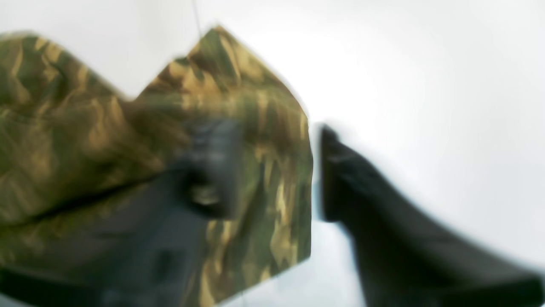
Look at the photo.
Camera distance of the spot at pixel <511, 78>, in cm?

About 19 cm.

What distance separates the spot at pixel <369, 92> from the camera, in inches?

8 in or so.

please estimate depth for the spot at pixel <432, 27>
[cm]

Estimated at 20 cm.

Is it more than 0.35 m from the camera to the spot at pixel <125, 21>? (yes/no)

no

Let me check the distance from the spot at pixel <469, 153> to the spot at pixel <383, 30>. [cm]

I'd say 13 cm.

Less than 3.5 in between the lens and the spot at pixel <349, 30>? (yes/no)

no

